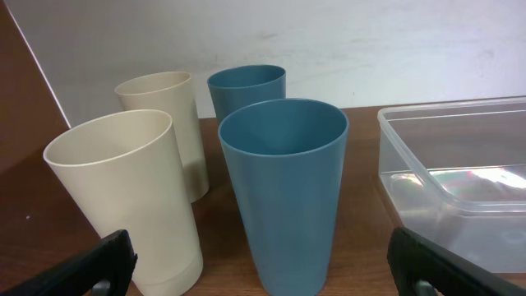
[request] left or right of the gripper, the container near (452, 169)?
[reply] right
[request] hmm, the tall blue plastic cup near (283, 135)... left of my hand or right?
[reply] right
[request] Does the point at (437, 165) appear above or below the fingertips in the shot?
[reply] above
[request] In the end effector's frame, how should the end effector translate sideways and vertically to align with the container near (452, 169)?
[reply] right 10.6 inches, down 4.8 inches
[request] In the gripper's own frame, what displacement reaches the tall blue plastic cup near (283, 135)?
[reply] right 0.7 inches, down 0.9 inches, forward 5.9 inches
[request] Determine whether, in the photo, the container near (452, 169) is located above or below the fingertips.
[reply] above
